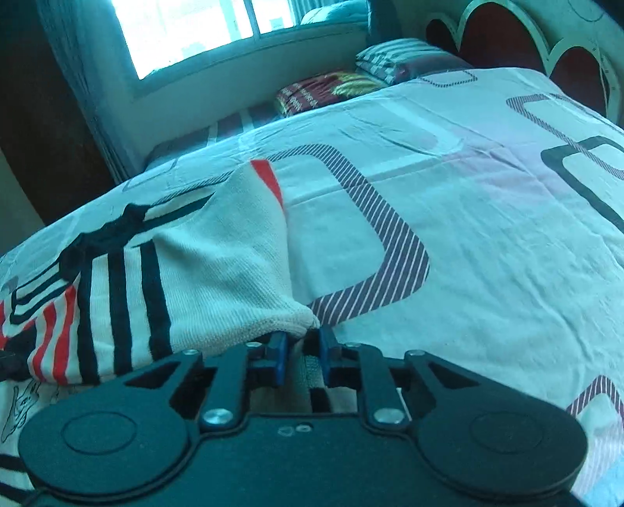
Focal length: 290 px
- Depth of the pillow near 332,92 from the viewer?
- 1.133 m, roughly.
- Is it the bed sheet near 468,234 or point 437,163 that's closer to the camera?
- The bed sheet near 468,234 is closer to the camera.
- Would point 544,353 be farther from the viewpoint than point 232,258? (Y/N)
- N.
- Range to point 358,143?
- Around 0.327 m.
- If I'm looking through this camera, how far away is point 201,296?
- Maybe 0.184 m.
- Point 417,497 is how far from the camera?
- Close to 0.034 m.
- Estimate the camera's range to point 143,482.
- It's about 0.034 m away.
